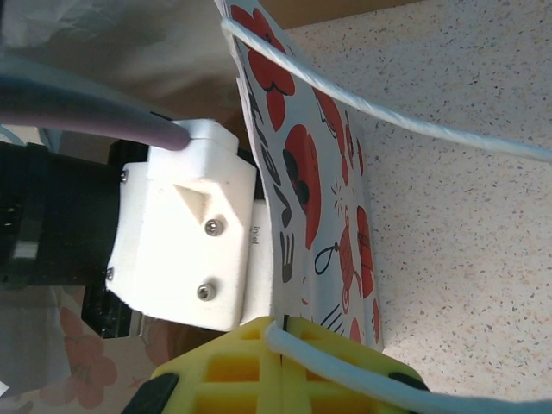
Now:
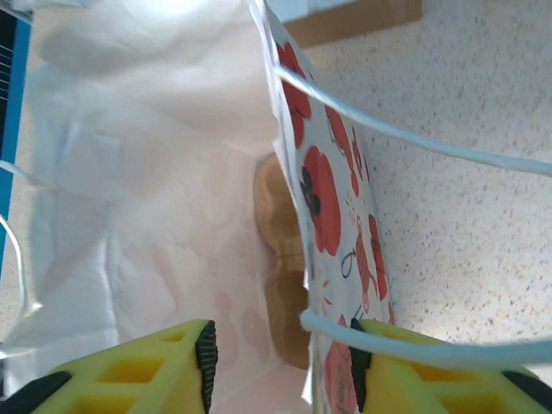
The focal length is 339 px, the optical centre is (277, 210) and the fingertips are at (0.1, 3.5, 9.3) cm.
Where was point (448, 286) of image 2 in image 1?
[446, 288]
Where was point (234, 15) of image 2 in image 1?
out of view
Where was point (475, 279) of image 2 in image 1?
[477, 281]
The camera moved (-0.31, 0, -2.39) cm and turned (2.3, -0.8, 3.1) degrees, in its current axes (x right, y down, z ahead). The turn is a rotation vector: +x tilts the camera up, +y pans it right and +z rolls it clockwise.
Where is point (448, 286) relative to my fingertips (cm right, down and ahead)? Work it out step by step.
Same point in image 1: (446, 288)
Lens distortion: small, but the shift is too small to rely on once the turn is undone
Depth ~ 30.2 cm
Right of the camera ~ 15.4 cm
Down from the camera ~ 6.9 cm
Offset = (right, down, depth) - fingertips = (15.4, 6.9, 30.2) - (0.1, 3.5, 9.3) = (15.3, 3.4, 20.9) cm
Between the fingers? no
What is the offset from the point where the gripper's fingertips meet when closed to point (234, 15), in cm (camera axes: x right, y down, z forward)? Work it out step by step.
Same point in image 1: out of view, so can't triangulate
Depth ~ 16.4 cm
Right of the camera = (x - centre x) * depth / focal length = (234 - 277) * 16.4 / 339 = -2.1 cm
Down from the camera = (y - centre y) * depth / focal length = (15 - 210) * 16.4 / 339 = -9.4 cm
Offset = (right, down, depth) - fingertips = (-2.1, -9.4, 16.4) - (0.1, 3.5, 9.3) = (-2.2, -12.9, 7.1) cm
Between the fingers? no
